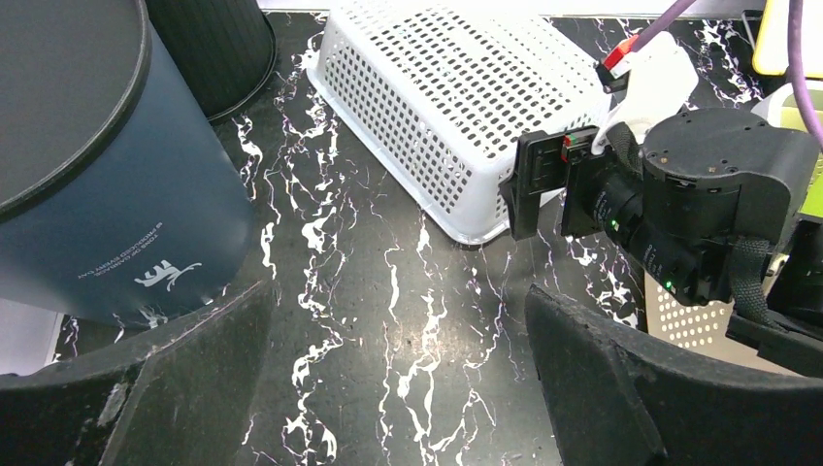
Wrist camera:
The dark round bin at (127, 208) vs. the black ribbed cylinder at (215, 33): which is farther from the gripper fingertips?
black ribbed cylinder
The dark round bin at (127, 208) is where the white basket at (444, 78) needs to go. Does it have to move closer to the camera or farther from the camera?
closer
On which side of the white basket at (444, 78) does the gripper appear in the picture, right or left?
left
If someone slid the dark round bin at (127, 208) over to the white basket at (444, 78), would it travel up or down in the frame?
up
